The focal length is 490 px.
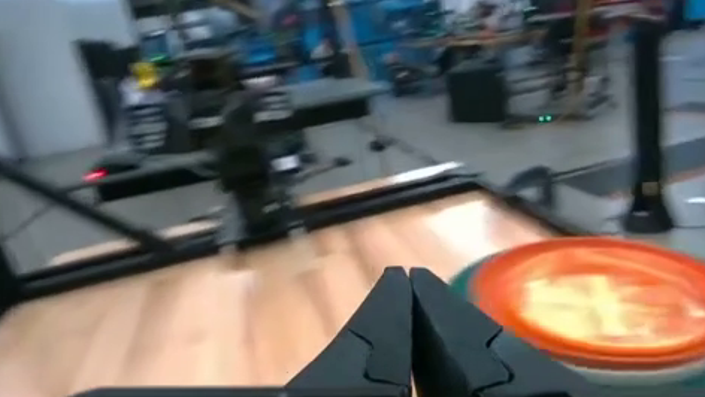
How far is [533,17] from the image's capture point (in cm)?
437.8

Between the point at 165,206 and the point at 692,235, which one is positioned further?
the point at 692,235

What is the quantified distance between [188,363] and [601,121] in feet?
14.774

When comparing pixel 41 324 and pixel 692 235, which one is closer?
pixel 41 324

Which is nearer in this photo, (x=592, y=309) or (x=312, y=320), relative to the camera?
(x=592, y=309)

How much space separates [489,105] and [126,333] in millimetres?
4677

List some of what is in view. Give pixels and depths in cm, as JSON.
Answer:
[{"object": "orange plate", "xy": [604, 297], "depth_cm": 39.6}]

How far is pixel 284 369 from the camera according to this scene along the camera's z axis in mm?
454

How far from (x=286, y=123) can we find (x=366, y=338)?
1.746 feet

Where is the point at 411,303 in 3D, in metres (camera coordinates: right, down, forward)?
(0.010, 0.019, 0.085)

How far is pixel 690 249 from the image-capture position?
2.068 metres

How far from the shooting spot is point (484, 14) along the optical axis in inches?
217.03

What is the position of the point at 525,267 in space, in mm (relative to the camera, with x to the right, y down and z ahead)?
(161, 65, 443)

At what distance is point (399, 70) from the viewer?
5.855 meters

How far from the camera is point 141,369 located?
1.612ft

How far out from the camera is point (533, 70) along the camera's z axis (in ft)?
17.650

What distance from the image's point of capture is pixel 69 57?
16.800 ft

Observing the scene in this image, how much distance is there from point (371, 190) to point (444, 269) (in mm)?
289
